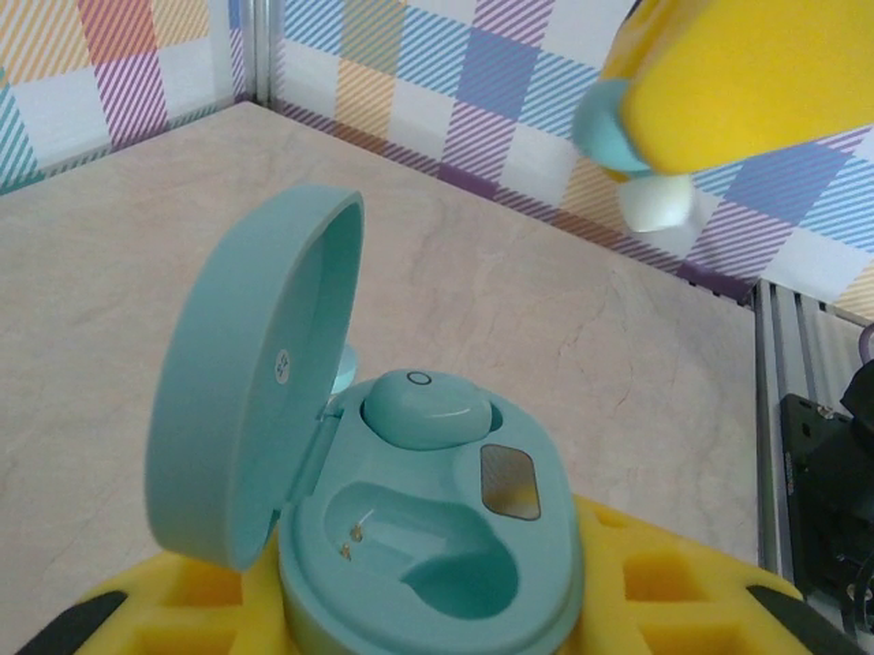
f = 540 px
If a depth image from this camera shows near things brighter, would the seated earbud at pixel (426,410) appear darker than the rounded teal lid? yes
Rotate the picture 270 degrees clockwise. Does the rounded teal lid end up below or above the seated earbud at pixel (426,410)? below
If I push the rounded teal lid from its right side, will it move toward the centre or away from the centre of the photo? away from the centre
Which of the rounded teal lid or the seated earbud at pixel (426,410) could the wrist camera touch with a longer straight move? the seated earbud
